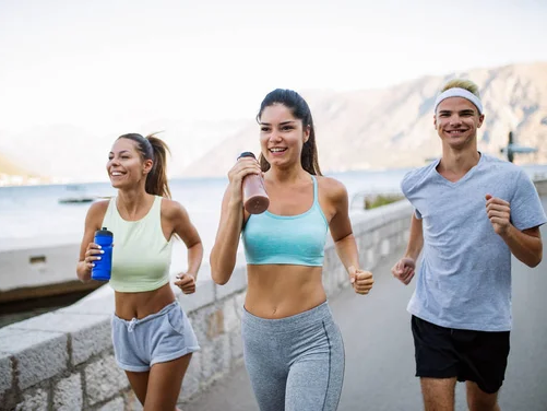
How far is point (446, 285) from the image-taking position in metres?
2.69

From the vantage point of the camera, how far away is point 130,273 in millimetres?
2809

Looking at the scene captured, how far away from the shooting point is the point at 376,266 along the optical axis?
10.2 meters

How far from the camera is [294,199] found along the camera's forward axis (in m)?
2.48

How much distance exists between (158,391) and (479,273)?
1.75 m

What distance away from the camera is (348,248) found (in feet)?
9.15

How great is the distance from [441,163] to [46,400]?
2.54 metres

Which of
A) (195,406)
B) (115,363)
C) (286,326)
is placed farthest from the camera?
(195,406)

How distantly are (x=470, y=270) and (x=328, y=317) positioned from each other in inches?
31.4

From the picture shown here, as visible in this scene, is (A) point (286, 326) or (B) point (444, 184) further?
(B) point (444, 184)

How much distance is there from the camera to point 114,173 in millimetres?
2848

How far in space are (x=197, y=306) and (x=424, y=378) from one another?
2.13 metres

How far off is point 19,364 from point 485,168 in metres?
2.58

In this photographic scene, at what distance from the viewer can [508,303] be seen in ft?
8.77

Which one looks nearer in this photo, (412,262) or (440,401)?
(440,401)

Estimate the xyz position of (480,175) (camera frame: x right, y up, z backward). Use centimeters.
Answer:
(107, 16, -270)

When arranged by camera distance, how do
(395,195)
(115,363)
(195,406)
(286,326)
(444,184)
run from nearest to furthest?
(286,326)
(444,184)
(115,363)
(195,406)
(395,195)

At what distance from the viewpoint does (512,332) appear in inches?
225

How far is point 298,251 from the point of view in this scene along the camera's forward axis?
7.72 ft

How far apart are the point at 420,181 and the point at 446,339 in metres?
0.85

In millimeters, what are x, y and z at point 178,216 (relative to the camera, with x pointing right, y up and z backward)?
(-549, -66, -2972)

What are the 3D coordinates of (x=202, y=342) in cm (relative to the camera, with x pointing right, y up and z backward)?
(-61, -118, -443)

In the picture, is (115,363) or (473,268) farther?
(115,363)
